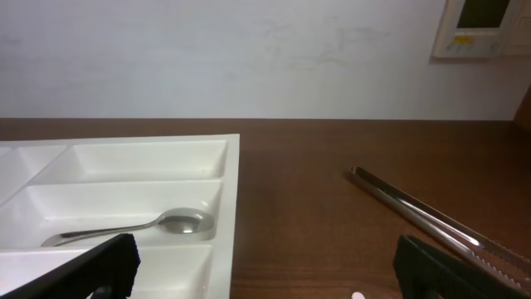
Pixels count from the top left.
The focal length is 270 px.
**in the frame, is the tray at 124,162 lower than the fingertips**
No.

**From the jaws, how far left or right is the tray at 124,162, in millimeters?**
222 millimeters left, more or less.

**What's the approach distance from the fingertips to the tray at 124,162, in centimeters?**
30.6 centimeters more.

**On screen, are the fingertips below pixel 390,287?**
No.

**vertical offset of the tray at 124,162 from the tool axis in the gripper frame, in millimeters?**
It's 126 millimeters down in the gripper's frame.

